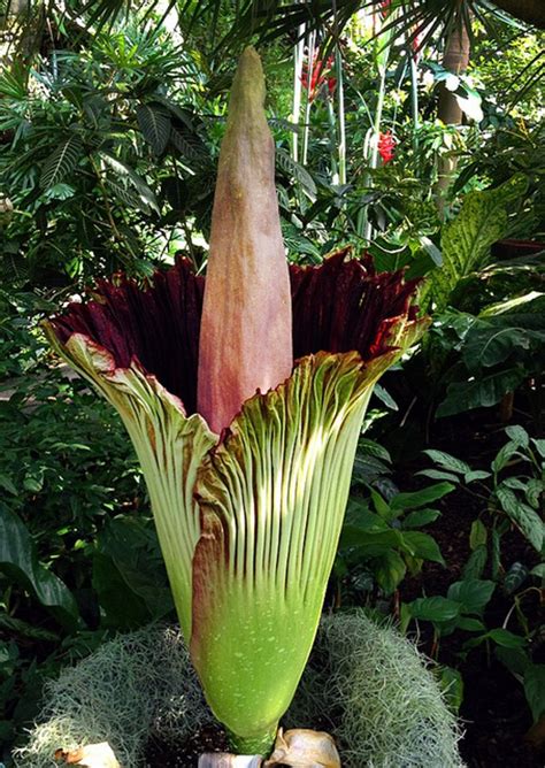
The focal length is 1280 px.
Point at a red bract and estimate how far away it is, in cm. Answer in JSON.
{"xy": [178, 310], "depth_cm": 270.1}
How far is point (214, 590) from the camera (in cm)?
231.6
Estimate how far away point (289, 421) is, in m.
2.250
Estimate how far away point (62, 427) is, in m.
3.984
